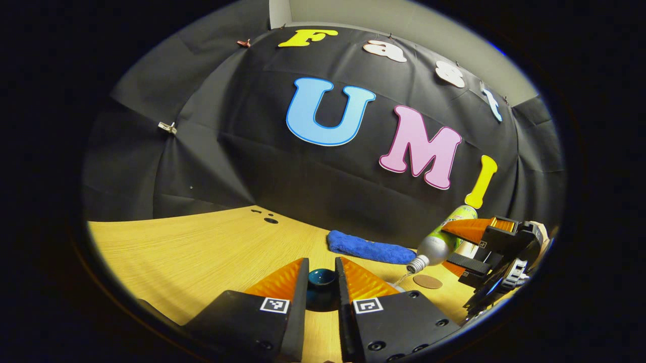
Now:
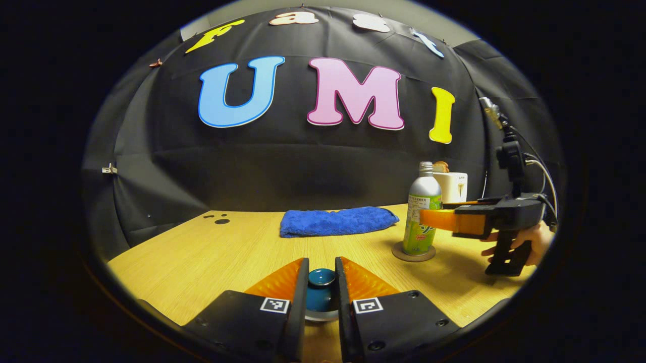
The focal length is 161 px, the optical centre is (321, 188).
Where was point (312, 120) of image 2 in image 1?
[383, 163]
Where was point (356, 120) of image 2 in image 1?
[415, 173]
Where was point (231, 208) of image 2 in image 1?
[276, 210]
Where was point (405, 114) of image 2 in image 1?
[453, 176]
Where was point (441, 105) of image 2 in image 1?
[484, 173]
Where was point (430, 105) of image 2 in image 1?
[475, 171]
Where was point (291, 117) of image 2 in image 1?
[365, 154]
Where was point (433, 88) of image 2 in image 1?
[483, 156]
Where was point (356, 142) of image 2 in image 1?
[409, 192]
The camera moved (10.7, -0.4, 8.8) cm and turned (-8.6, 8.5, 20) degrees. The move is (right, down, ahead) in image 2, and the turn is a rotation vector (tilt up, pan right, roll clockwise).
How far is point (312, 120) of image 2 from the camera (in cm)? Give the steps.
Match in image 1: (383, 163)
Lens distortion: too large to triangulate
Depth ≈ 46.0 cm
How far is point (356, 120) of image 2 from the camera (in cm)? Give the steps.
Match in image 1: (415, 173)
Lens distortion: too large to triangulate
Depth ≈ 46.7 cm
